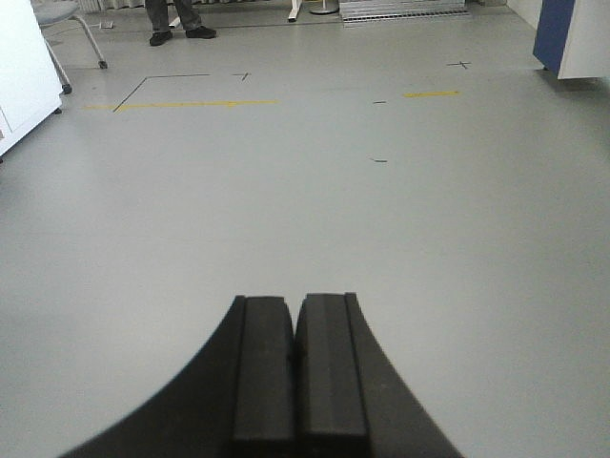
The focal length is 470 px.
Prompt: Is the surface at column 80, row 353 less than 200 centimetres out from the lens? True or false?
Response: True

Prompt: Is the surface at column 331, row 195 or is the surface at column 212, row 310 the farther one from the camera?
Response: The surface at column 331, row 195

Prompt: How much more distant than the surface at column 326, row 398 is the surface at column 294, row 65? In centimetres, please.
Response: 294 centimetres

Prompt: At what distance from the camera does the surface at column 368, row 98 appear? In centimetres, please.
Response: 251 centimetres

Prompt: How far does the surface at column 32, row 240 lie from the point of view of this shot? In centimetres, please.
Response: 168 centimetres

